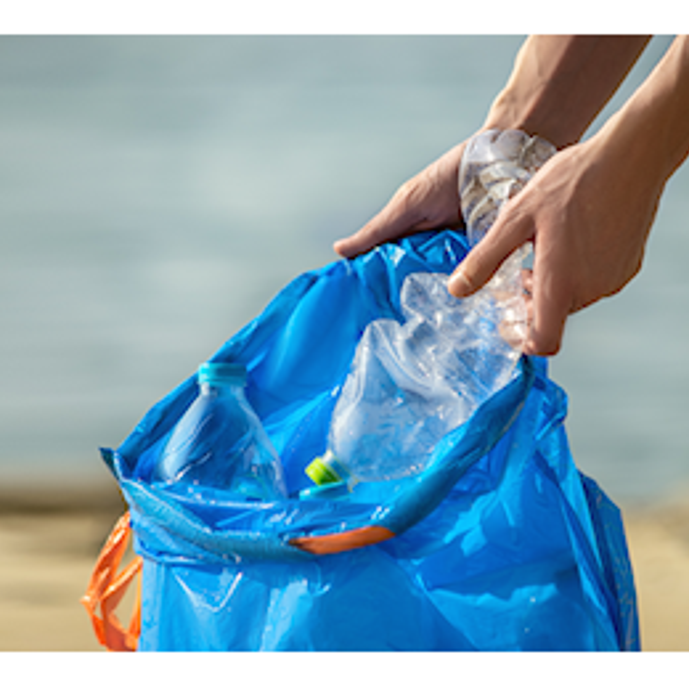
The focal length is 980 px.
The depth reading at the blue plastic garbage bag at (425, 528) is 713 millimeters.
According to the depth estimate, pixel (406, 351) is 850 millimeters from the camera.
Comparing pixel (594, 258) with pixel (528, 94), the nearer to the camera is pixel (594, 258).
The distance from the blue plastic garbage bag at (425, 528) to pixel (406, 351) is 188 millimeters.
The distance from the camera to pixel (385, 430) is 826 millimeters.
